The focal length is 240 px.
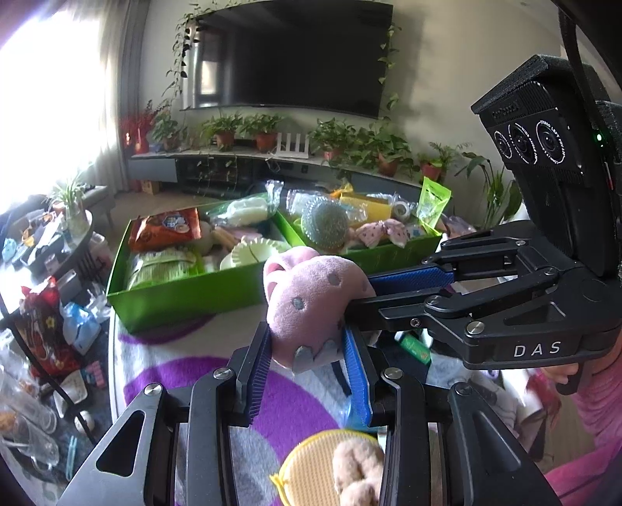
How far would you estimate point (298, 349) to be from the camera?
0.349 feet

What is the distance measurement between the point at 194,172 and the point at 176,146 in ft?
1.015

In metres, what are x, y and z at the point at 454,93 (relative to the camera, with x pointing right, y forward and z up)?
(0.953, 1.047, 1.128)

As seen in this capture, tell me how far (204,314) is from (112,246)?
4.918 feet

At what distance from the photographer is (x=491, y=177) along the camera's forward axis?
120.9 cm

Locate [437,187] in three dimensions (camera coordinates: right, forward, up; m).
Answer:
(0.440, 0.710, 0.269)

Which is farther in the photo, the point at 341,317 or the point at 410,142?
the point at 410,142

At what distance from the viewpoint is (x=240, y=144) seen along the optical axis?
5.227 ft

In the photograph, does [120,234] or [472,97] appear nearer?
[472,97]

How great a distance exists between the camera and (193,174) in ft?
5.677

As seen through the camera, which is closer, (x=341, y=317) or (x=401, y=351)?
(x=341, y=317)

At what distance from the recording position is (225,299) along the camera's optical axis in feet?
0.934

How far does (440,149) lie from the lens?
4.170 ft

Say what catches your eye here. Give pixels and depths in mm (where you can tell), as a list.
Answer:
- wall TV (288,58)
- purple-and-white mat (288,401): 216 mm
- pale round dumpling mould (253,253): 332 mm
- orange snack bag (165,230): 305 mm
- yellow mesh pouch (307,459)

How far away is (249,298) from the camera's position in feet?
0.988

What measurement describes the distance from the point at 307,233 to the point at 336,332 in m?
0.237

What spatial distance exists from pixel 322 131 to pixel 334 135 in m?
0.085

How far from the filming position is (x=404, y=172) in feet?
4.275
